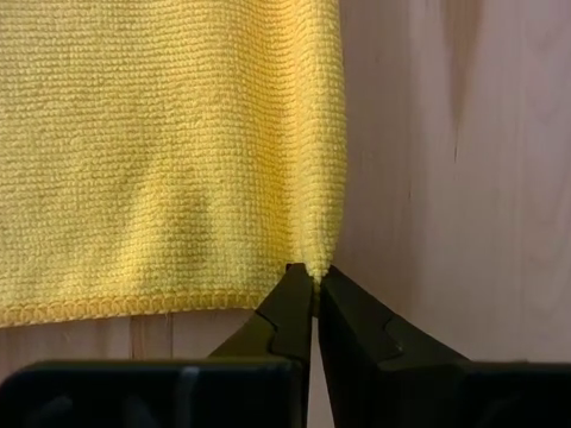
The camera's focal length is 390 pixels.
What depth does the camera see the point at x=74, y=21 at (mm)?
approximately 104 mm
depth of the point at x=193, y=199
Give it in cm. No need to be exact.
approximately 11 cm
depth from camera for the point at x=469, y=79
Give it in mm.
approximately 128 mm
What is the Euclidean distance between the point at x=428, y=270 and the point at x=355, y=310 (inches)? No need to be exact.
approximately 2 in
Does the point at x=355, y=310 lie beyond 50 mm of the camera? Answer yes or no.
yes
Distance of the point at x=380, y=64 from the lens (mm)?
approximately 122 mm
